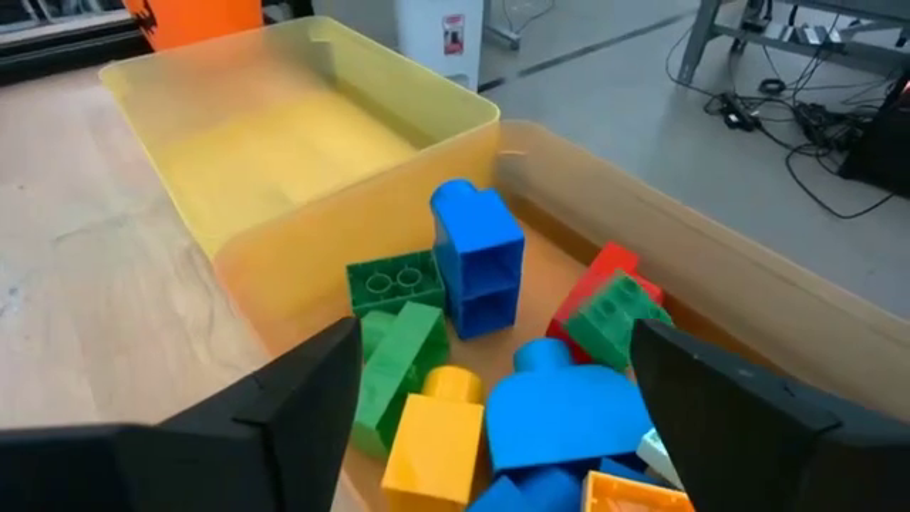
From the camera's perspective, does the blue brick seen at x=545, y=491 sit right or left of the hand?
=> Right.
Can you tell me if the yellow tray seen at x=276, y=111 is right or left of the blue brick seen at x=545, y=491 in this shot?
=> Left.
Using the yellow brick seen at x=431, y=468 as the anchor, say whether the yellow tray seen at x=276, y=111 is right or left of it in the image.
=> Left.
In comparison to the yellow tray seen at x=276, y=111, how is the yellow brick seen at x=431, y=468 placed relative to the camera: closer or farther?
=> Closer.
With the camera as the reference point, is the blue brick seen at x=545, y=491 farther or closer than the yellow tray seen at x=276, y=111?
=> Closer.
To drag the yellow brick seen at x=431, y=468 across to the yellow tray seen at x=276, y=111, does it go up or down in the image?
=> Up.
